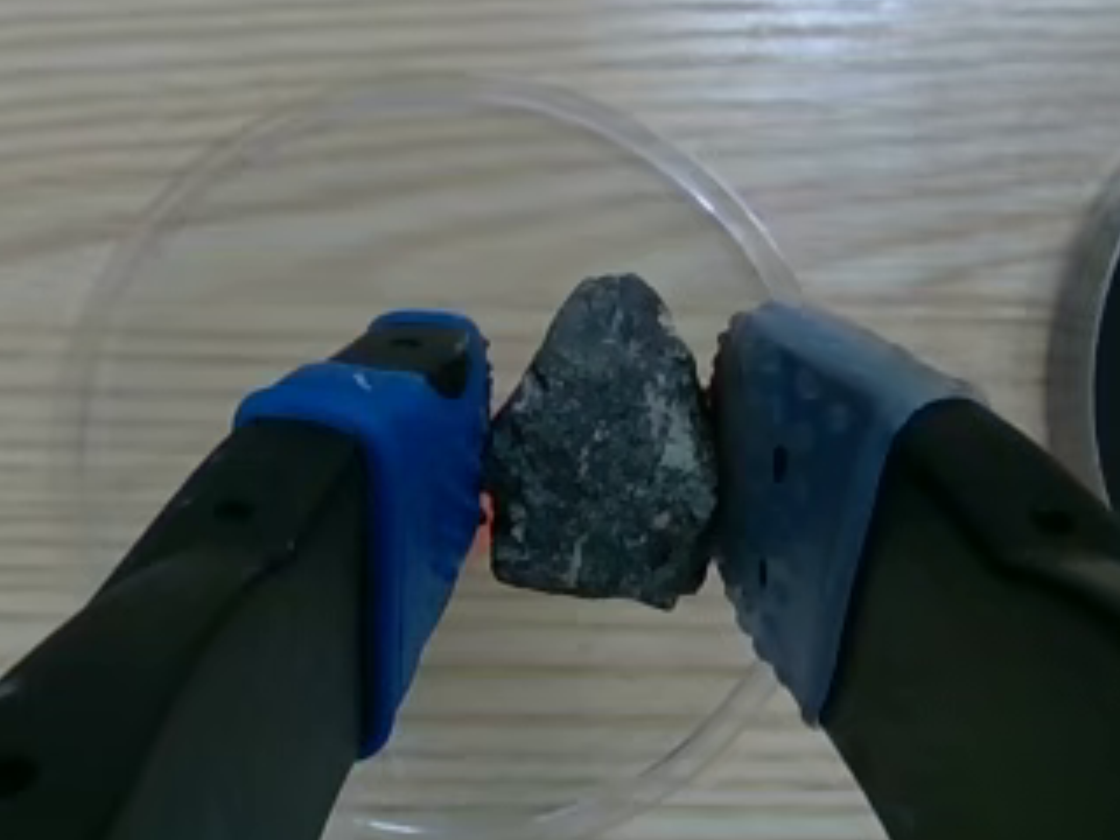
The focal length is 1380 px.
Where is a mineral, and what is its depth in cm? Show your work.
Location: (603, 421)
Edges: (590, 595), (614, 274)
Size in pixels = √((614 − 590)² + (595 − 274)²) = 322 px
True size ≈ 3.3 cm
Distance = focal length × true size ÷ size in pixels = 1380 × 3.3 ÷ 322 = 14.1 cm
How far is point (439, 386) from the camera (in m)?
0.127
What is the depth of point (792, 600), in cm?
12.5
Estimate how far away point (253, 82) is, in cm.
17.1
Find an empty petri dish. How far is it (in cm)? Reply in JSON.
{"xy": [190, 253], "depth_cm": 17.0}
